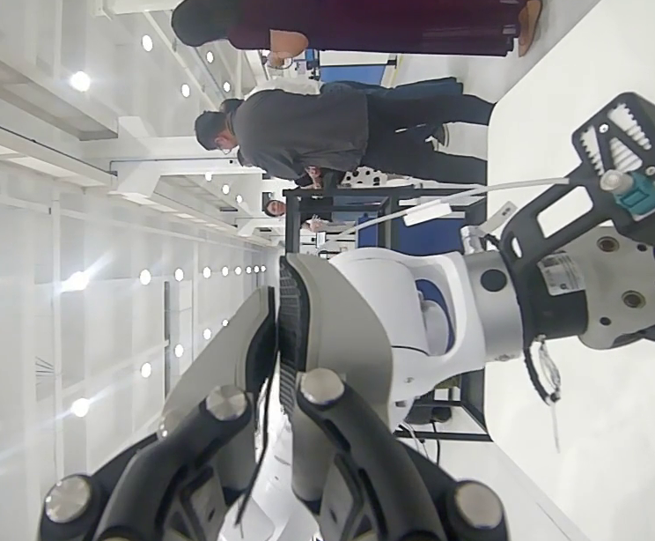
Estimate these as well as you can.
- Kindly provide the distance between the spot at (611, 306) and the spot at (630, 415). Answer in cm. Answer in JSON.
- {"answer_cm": 24.9}
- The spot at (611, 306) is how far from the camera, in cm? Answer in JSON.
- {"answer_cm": 26.5}
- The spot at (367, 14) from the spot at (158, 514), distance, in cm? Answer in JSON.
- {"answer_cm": 215.1}
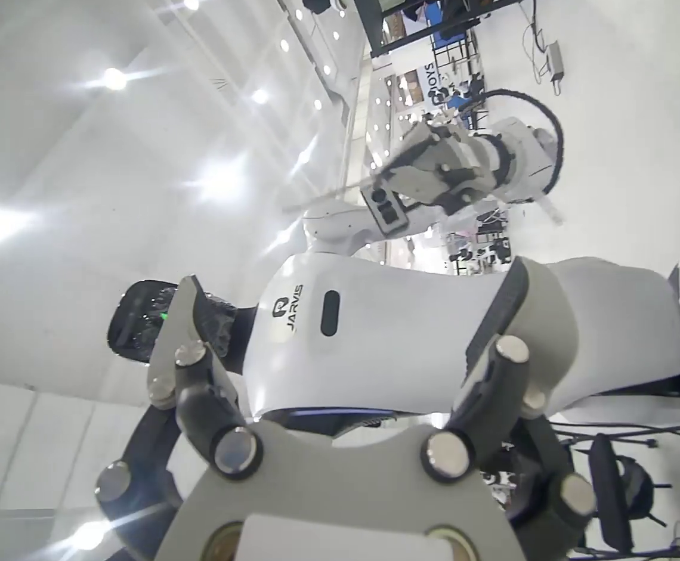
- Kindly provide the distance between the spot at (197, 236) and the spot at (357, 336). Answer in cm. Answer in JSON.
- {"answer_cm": 388.5}
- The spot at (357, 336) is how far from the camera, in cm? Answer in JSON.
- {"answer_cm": 42.7}
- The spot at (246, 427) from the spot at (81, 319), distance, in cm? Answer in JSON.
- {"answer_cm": 389.9}
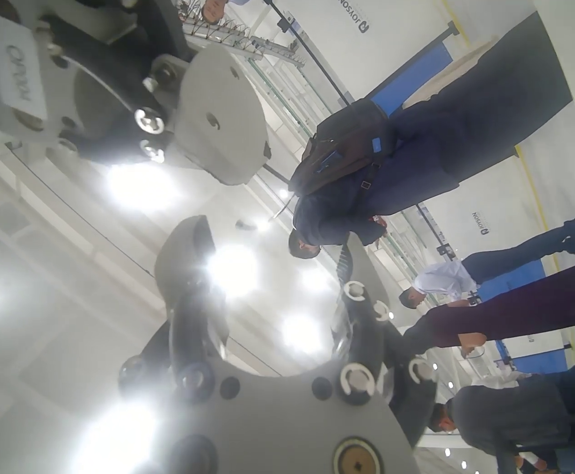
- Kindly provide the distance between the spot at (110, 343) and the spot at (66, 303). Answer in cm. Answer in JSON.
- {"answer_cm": 87.9}
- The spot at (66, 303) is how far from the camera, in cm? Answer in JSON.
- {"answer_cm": 288.9}
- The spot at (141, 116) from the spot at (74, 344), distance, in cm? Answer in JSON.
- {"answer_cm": 437.7}
